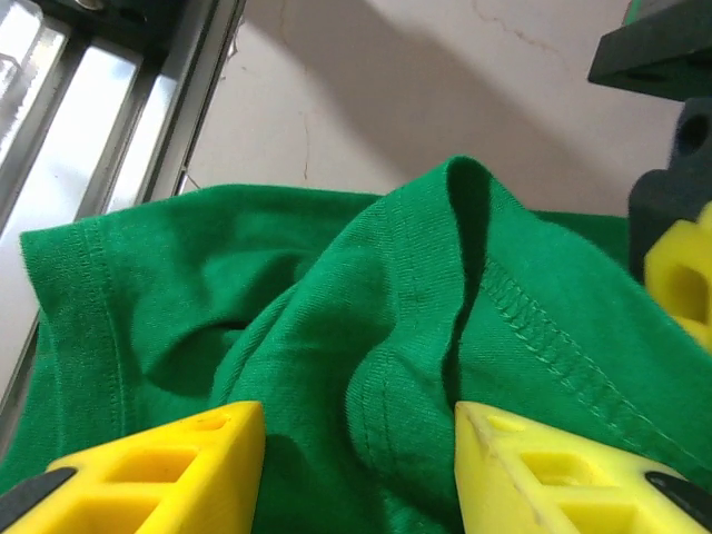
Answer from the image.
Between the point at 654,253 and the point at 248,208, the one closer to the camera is the point at 654,253.
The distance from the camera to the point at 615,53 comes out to 0.076 meters.
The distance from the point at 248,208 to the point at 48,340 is 0.092 meters.
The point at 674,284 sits 0.062 meters from the camera.
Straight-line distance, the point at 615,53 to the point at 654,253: 0.037 meters.
